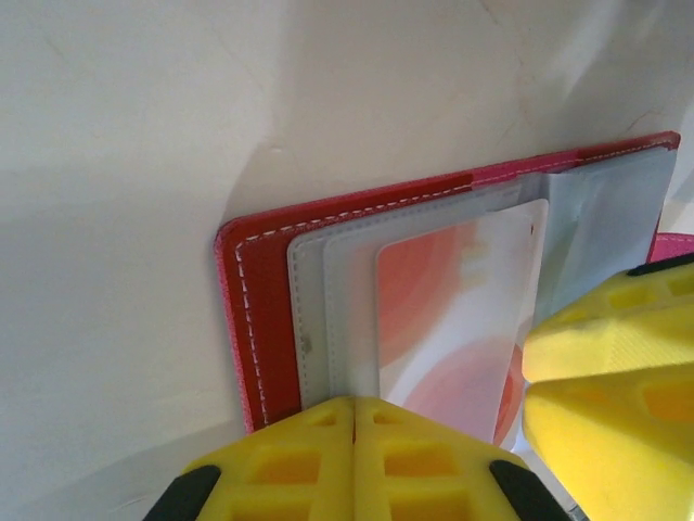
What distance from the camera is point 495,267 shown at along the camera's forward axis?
111 mm

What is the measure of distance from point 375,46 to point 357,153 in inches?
0.72

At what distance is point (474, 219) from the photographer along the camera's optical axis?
10.1 cm

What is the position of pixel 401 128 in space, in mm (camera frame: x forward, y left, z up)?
(83, -11, 25)

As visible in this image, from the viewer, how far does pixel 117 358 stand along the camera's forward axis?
0.222ft

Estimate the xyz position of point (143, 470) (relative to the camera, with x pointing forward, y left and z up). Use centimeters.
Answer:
(7.8, 3.7, -3.9)

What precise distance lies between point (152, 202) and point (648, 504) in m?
0.093

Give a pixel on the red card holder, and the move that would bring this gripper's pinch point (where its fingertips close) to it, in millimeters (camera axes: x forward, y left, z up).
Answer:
(243, 326), offset (-19, 20, 23)

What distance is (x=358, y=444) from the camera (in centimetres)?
6.9

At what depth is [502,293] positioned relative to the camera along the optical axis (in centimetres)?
11.7

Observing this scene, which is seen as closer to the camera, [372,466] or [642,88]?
[372,466]

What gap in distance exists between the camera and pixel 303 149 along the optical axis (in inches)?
2.85

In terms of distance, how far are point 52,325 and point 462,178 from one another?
0.081 metres

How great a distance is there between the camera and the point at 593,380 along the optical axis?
0.284ft

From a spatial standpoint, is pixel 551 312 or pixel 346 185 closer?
pixel 346 185

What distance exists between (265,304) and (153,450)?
34 millimetres

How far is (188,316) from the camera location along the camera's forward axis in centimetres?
7.2

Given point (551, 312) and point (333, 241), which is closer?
point (333, 241)
